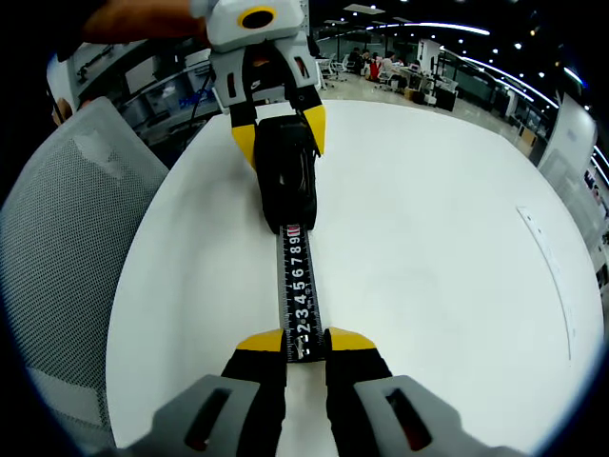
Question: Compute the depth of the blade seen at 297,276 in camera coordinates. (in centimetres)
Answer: 14.0 cm

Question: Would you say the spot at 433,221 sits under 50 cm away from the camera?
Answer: Yes

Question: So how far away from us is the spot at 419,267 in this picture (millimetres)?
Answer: 155 mm

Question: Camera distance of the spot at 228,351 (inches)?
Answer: 4.6 in

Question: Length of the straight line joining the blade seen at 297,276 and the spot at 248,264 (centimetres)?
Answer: 4.7 cm

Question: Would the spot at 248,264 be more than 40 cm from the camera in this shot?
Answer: No

